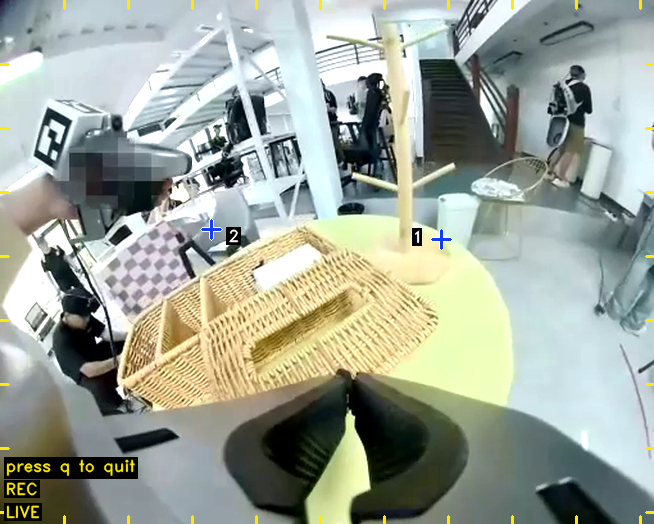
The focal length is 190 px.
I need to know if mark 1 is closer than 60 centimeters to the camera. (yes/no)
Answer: yes
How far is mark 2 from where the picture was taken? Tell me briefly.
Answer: It's roughly 110.5 centimeters from the lens.
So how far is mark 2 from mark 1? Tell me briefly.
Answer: Looks like 121.3 centimeters.
